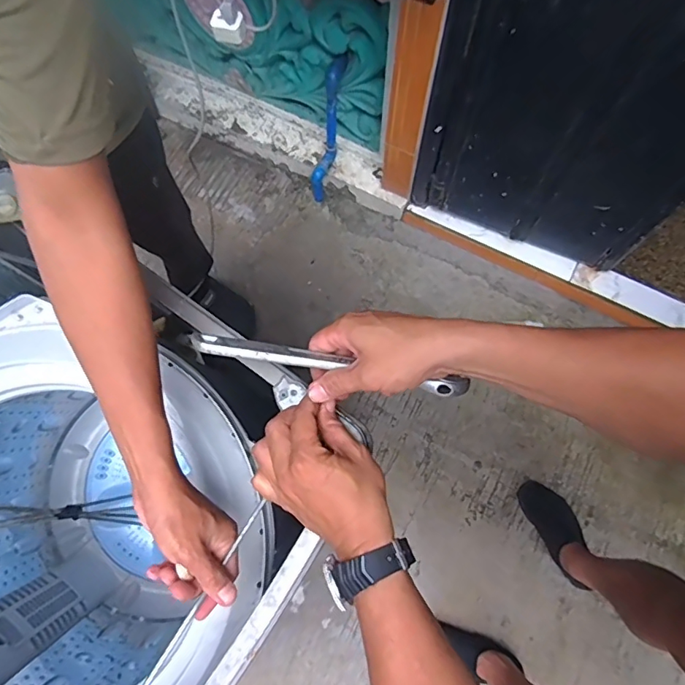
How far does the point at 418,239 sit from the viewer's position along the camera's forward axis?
137.4 cm

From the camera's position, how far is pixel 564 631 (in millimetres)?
1113

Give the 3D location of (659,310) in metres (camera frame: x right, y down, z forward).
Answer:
(0.780, -0.078, 1.223)

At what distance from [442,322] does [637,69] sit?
2.254 feet

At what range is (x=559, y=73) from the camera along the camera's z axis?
2.790 feet

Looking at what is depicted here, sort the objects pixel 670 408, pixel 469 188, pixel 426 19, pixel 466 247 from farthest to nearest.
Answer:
pixel 466 247, pixel 469 188, pixel 426 19, pixel 670 408

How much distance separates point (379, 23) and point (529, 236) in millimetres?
605

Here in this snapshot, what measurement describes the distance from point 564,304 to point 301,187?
0.797 metres

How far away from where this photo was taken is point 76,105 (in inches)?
13.54

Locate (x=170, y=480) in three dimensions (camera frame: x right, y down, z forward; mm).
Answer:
(-143, 115, 415)

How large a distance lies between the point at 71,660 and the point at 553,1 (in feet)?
3.919

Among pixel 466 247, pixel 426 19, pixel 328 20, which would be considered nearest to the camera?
pixel 426 19

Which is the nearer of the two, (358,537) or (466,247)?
(358,537)

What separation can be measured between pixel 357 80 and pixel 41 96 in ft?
3.239

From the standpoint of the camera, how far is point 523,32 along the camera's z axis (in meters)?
0.806

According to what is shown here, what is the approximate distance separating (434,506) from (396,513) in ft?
0.301

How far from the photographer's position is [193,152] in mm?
1475

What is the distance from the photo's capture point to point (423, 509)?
1.199m

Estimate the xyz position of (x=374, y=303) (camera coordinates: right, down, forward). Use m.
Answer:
(0.088, -0.106, 1.345)

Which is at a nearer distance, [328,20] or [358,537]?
[358,537]

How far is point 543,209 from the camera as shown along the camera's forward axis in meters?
1.146

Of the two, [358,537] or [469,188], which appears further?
[469,188]

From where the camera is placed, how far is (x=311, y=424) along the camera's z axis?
41.7 cm
